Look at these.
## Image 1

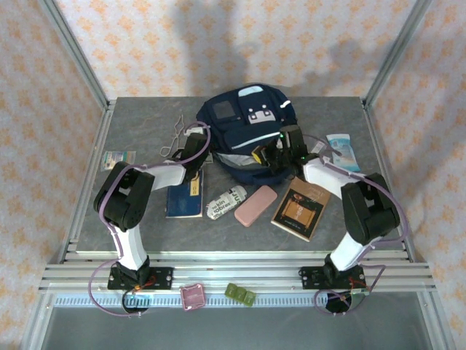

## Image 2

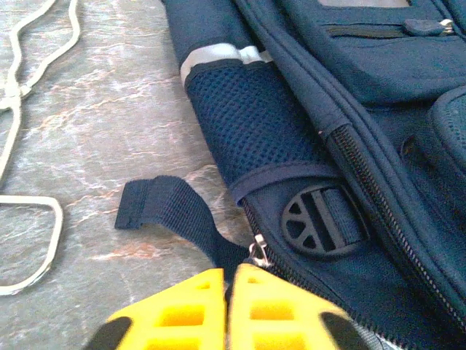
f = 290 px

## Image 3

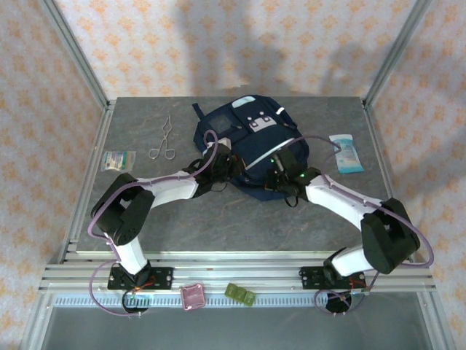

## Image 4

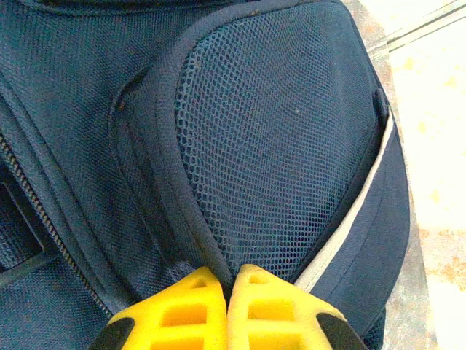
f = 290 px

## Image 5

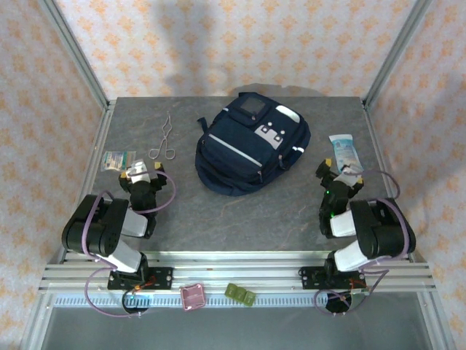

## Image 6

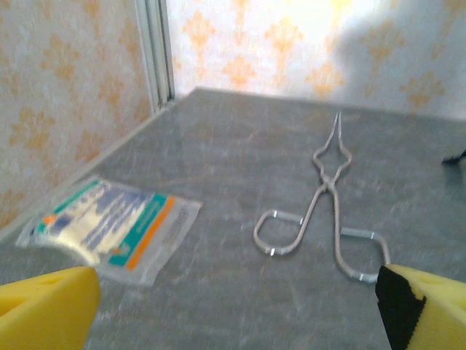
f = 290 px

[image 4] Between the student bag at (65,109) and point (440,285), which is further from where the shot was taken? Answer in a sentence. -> That's point (440,285).
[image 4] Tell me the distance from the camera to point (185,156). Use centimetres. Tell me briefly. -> Looks like 8.5 centimeters.
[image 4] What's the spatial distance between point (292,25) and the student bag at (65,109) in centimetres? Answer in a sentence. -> They're about 10.4 centimeters apart.
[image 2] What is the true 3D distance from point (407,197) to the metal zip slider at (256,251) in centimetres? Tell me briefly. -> Roughly 6.2 centimeters.
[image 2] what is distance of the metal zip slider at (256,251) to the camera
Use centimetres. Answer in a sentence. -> The depth is 12.1 centimeters.
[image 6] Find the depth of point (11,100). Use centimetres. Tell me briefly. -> 29.2 centimeters from the camera.
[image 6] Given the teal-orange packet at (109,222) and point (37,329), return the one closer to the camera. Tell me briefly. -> Going with point (37,329).
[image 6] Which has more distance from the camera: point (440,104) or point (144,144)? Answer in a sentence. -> I'd go with point (440,104).
